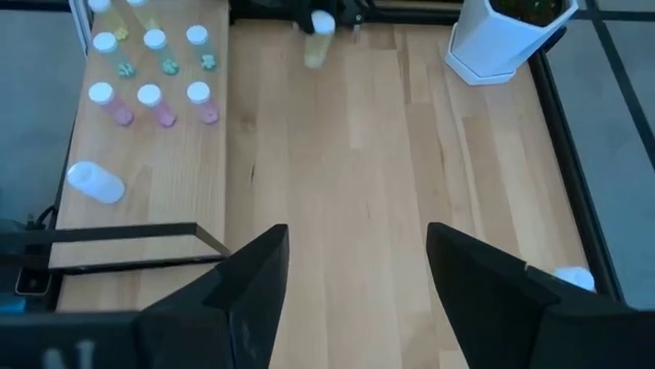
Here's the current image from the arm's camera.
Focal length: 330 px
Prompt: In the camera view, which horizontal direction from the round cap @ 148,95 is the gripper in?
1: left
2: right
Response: 2: right

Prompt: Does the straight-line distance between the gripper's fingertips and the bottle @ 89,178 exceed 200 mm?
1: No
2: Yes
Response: 2: Yes

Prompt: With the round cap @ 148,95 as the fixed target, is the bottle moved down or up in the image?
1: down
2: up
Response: 2: up

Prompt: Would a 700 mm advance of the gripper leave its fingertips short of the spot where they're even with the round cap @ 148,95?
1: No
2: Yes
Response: 1: No

